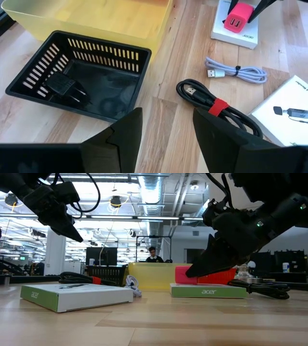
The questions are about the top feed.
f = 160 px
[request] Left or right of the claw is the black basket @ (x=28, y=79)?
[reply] left
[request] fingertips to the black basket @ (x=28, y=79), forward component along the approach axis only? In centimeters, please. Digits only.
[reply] 10.0
